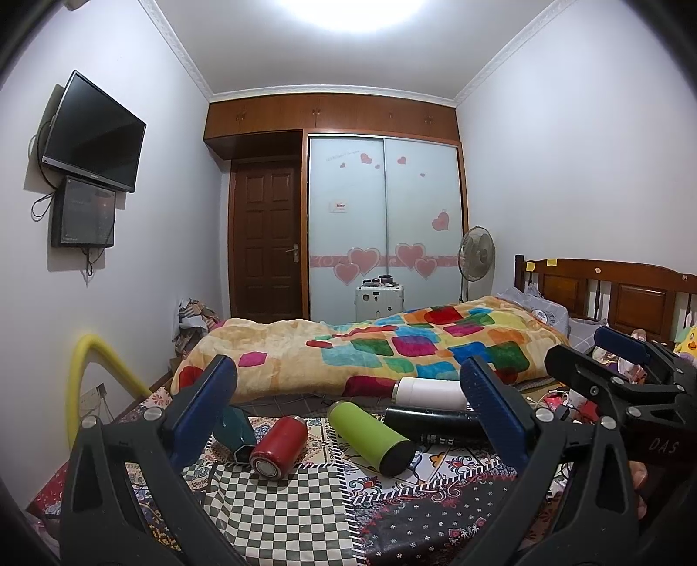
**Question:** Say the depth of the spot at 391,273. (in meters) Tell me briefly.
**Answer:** Close to 2.35 m.

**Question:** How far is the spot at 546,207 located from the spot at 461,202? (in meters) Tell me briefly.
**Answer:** Around 1.11 m.

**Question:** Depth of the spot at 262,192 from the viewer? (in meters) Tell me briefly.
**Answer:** Its depth is about 2.74 m.

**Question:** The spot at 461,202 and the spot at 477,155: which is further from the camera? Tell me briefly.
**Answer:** The spot at 461,202 lies farther out.

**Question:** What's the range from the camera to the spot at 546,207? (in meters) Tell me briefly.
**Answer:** I'd say 1.29 m.

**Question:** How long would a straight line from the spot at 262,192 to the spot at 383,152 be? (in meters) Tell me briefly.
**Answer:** Estimated: 1.38 m.

